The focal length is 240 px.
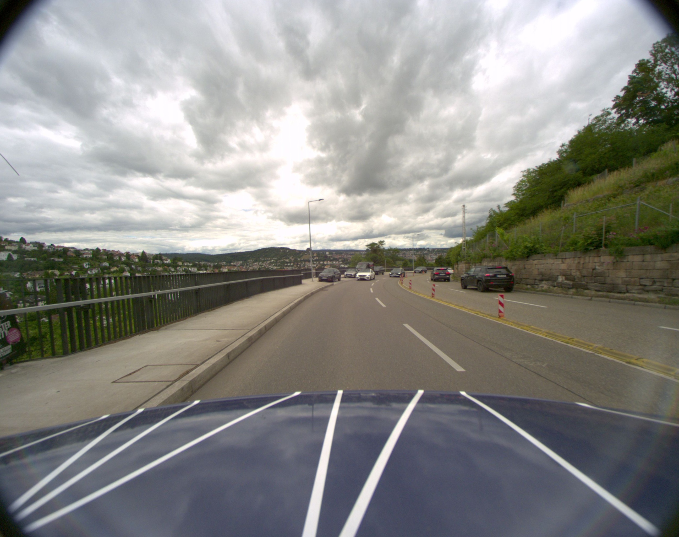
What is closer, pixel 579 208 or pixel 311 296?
pixel 311 296

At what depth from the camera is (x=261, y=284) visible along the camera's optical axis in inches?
522

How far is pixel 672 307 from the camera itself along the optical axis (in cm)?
770

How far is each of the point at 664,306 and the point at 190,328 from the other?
14.8 m

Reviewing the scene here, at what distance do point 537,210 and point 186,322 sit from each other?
105ft

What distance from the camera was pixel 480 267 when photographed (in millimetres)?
21031

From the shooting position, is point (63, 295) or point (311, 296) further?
point (311, 296)

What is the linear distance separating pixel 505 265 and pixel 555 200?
13.3 m

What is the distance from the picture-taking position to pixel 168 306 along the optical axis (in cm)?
640

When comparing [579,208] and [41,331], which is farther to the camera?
[579,208]

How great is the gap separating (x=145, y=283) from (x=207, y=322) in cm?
199

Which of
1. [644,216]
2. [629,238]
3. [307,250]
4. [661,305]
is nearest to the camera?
[661,305]

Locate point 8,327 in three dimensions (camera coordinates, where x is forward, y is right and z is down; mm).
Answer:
(3219, -4487, 764)

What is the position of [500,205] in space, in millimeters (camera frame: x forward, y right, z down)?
(31376, 21037, -8583)

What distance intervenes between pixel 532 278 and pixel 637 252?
5.29 m

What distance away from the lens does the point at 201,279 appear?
788 centimetres

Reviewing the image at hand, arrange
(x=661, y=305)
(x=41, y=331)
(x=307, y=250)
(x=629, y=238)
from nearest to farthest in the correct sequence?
(x=41, y=331) < (x=661, y=305) < (x=629, y=238) < (x=307, y=250)

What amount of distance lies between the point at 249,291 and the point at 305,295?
10.2ft

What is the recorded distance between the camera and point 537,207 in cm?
2414

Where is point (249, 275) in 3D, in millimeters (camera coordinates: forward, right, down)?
(11810, -4521, 217)

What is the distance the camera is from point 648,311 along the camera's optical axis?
8.13 meters

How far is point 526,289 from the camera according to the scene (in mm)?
14397

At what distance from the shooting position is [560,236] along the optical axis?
524 inches
